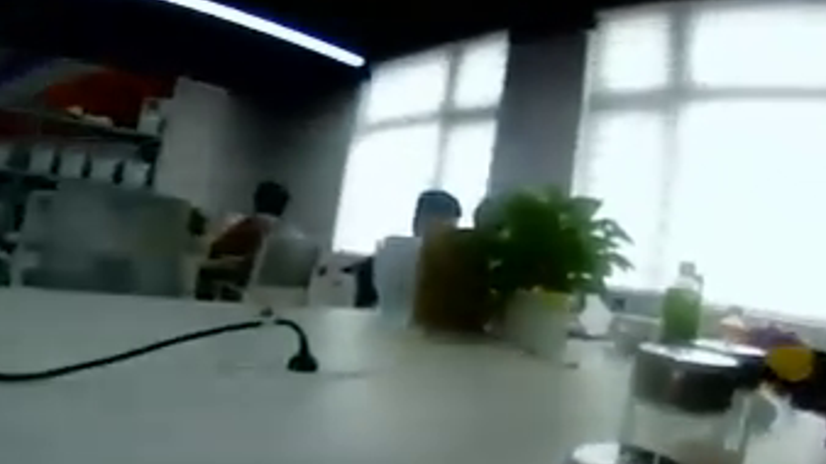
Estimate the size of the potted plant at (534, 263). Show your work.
Actual size ≈ 32.3 cm
Edges: (499, 308), (587, 198)
Apparent size = √((587 - 499)² + (308 - 198)²) = 141 px
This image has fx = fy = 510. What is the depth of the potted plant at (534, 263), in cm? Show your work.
Depth = focal length × actual size / apparent size = 510 × 32.3 / 141 = 116.8 cm
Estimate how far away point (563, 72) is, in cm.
306.3
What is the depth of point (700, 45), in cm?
245.1
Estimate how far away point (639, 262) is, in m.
2.676
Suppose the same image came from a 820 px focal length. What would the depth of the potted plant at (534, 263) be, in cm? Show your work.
Depth = focal length × actual size / apparent size = 820 × 32.3 / 141 = 187.8 cm
